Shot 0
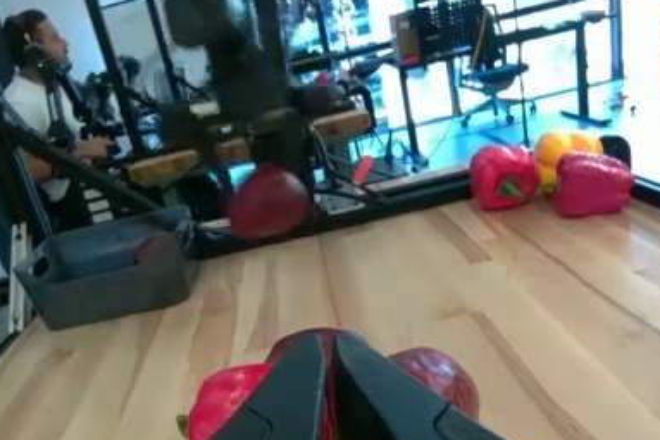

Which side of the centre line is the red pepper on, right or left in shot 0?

Right.

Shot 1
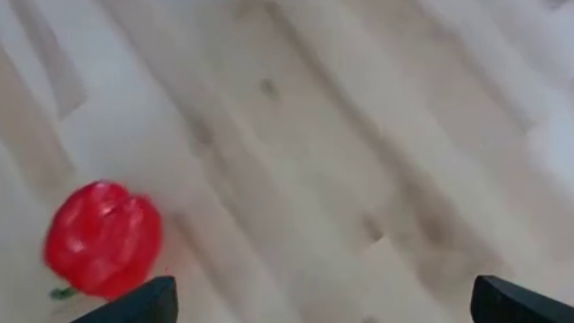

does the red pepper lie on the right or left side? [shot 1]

Left.

